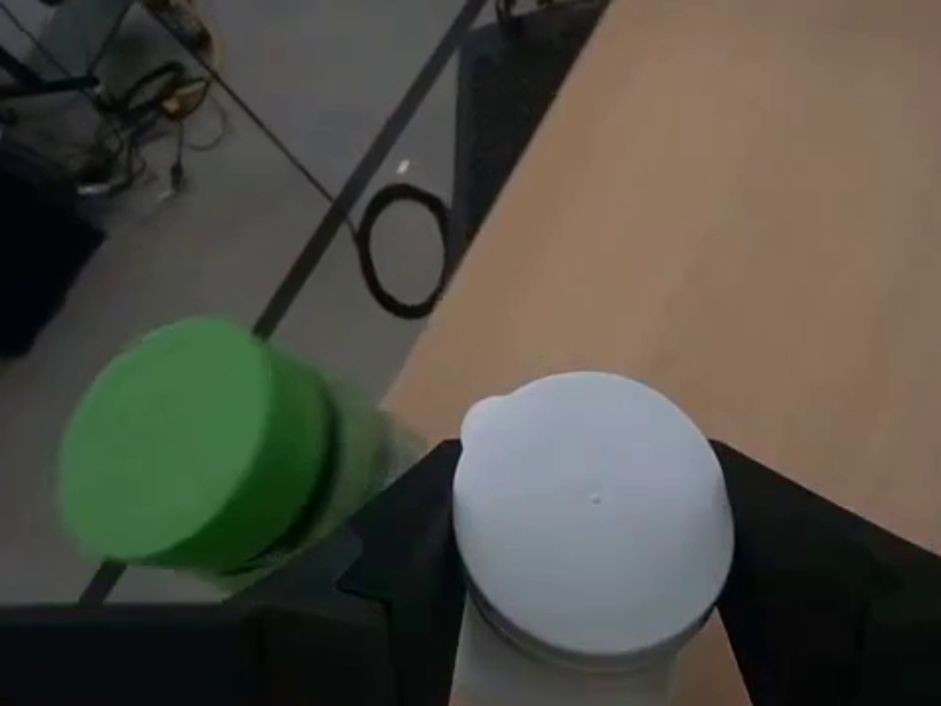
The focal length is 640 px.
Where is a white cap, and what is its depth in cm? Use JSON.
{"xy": [592, 519], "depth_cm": 8.4}
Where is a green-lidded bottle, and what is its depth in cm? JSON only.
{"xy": [186, 445], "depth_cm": 10.2}
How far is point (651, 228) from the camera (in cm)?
20.8
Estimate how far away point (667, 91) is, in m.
0.229
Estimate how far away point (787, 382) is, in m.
0.173
